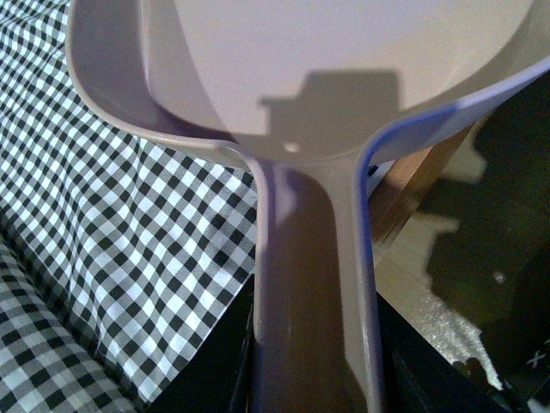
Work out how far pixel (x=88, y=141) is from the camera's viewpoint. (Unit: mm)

about 343 mm

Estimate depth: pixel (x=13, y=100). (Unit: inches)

about 16.3 in

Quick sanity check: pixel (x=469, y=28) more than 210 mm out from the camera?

no

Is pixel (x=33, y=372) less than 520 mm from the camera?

yes

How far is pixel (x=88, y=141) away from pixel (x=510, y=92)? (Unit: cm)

about 35.7 cm

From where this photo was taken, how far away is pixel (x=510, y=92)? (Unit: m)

about 0.089 m

